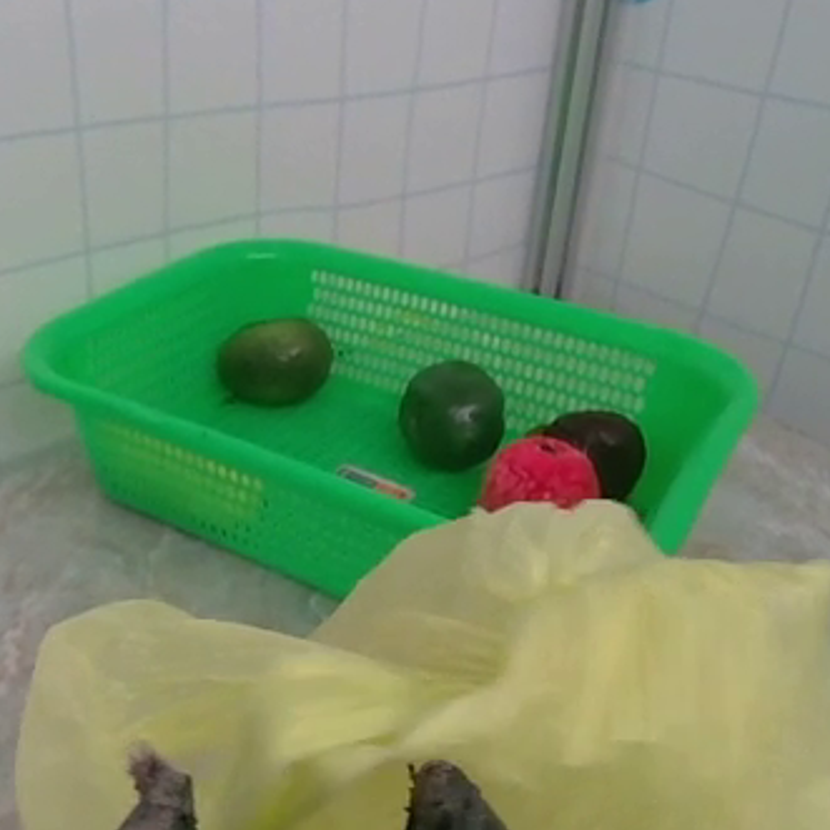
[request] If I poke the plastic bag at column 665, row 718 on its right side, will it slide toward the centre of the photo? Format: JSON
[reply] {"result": "yes"}
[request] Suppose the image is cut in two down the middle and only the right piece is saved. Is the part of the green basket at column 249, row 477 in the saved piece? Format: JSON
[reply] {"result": "no"}
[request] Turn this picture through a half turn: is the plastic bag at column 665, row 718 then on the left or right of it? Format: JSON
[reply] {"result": "left"}
